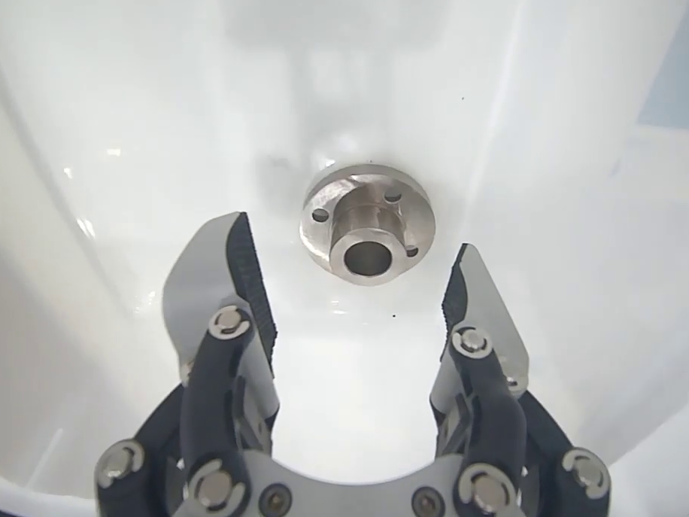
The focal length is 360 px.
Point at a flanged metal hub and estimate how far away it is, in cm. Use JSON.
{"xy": [367, 226], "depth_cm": 13.3}
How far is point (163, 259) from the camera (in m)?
0.174
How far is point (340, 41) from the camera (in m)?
0.113
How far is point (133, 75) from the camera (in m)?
0.119
